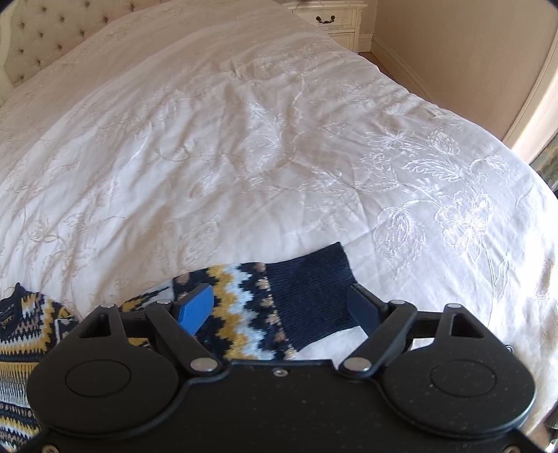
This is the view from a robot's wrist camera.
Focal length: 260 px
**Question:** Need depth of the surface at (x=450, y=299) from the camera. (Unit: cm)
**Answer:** The surface at (x=450, y=299) sits about 18.1 centimeters away.

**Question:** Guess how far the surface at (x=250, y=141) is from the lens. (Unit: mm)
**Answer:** Close to 358 millimeters.

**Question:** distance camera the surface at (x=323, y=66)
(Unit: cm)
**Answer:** 45.0 centimeters from the camera.

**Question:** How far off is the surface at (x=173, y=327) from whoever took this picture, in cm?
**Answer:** Depth: 7.3 centimeters.

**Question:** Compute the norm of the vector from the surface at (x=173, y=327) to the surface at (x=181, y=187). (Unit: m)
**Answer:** Close to 0.283 meters.

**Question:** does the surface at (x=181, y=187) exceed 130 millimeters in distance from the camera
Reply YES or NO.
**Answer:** YES

